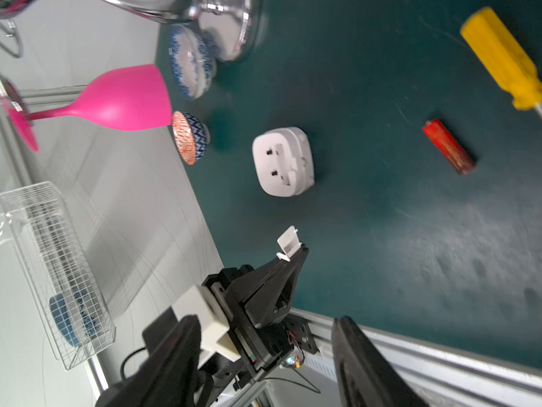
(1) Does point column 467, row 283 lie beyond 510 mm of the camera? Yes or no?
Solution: no
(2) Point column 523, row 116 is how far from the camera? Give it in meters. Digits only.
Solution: 0.175
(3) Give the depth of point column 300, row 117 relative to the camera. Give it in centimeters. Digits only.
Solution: 31.9
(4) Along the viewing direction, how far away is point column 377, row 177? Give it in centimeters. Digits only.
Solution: 26.4
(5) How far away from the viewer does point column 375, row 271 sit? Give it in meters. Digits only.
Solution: 0.302
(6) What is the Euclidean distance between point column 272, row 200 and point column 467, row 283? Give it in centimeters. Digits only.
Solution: 27.2
